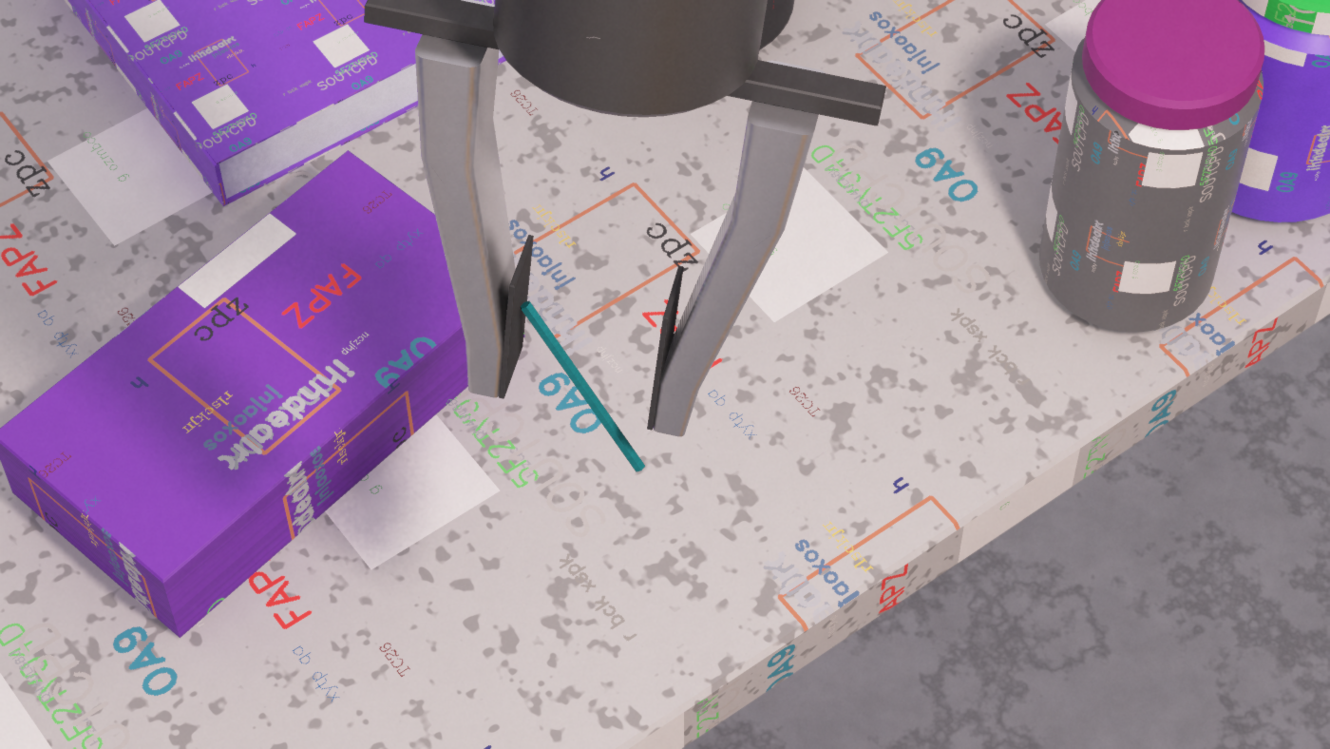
The box seen at (248, 395) lies at roughly 96.0 cm from the camera.
The spot at (1317, 46) lies at roughly 96.6 cm from the camera.
The jar seen at (1150, 159) lies at roughly 93.4 cm from the camera.
The spot at (293, 37) lies at roughly 107.5 cm from the camera.
The spot at (152, 632) lies at roughly 95.0 cm from the camera.
The spot at (636, 426) lies at roughly 99.9 cm from the camera.
